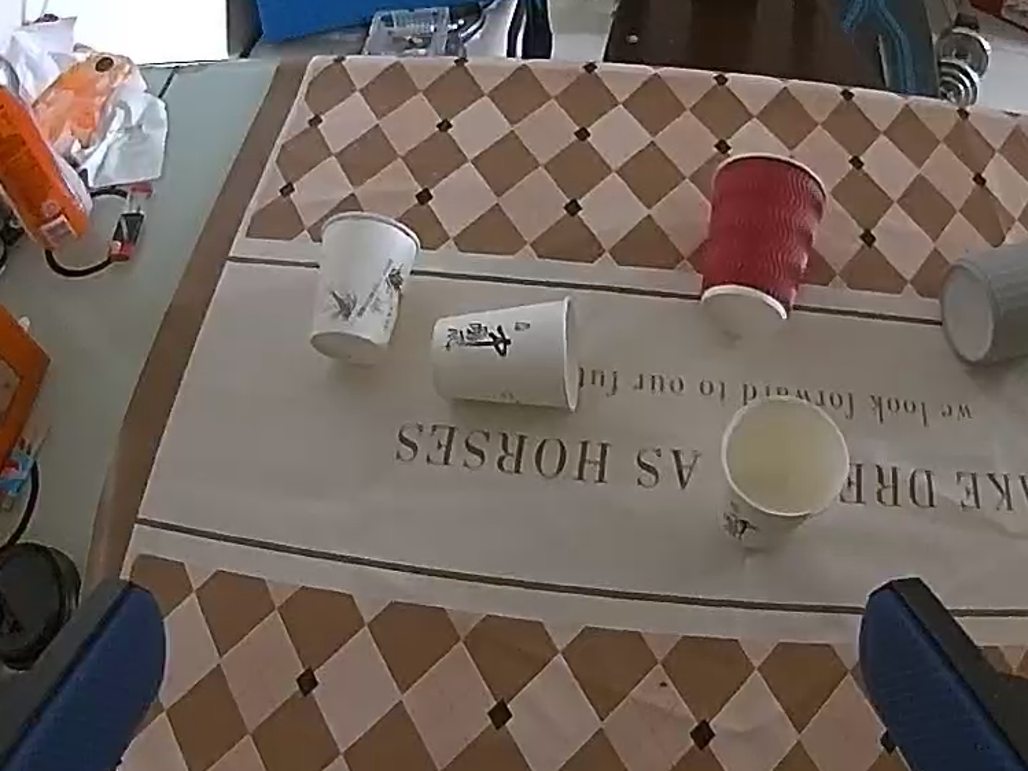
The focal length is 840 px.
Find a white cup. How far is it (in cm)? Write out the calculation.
Location: (368, 253)
Endpoints: (340, 358), (376, 214)
Apparent size = sqrt((376 - 340)^2 + (358 - 214)^2) = 148 px
Physical size ≈ 10.3 cm
Depth = focal length * physical size / apparent size = 840 * 10.3 / 148 = 58.5 cm
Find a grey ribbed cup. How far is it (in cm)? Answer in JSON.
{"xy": [1017, 302], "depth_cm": 51.1}
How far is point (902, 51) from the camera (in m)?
1.633
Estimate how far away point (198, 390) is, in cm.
59.6
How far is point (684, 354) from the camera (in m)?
0.589
